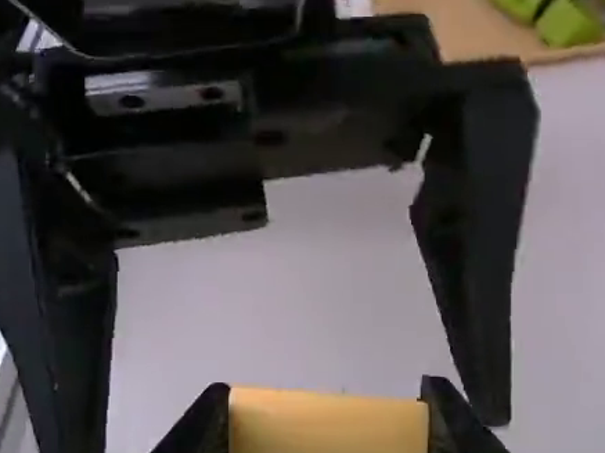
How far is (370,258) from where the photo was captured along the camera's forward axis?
37.7 cm

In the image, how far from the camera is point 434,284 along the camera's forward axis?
0.530 feet

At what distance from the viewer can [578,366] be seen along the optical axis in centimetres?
30.8

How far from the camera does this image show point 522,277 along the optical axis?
13.42 inches

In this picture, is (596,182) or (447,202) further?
(596,182)

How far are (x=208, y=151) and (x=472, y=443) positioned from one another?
10.1 centimetres

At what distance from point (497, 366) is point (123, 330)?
1.096 ft

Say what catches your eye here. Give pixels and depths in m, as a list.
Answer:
- yellow block (328,449): 0.085 m

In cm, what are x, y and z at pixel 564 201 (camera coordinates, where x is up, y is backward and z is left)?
(1.7, -35.6, -17.6)

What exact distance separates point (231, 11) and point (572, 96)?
368 mm

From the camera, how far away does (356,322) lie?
1.180 feet

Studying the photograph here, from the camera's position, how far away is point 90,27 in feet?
0.318

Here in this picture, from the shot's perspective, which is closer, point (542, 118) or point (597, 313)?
point (597, 313)

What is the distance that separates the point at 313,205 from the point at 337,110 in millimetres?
283

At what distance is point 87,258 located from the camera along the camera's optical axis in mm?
152

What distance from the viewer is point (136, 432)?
36.8cm

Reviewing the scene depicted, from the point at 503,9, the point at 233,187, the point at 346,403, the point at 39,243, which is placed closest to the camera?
the point at 346,403

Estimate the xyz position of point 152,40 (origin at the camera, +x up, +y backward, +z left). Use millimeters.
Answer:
(37, -108, 29)
